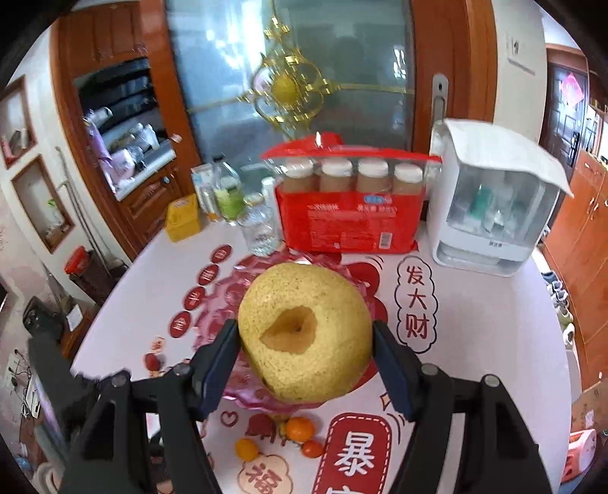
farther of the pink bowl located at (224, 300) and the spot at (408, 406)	the pink bowl located at (224, 300)
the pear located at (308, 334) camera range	96 millimeters
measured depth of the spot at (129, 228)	1071 millimeters
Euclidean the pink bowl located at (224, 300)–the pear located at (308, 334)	320 millimeters
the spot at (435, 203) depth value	406 millimeters
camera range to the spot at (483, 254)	356 millimeters
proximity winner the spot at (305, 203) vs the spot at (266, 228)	the spot at (305, 203)
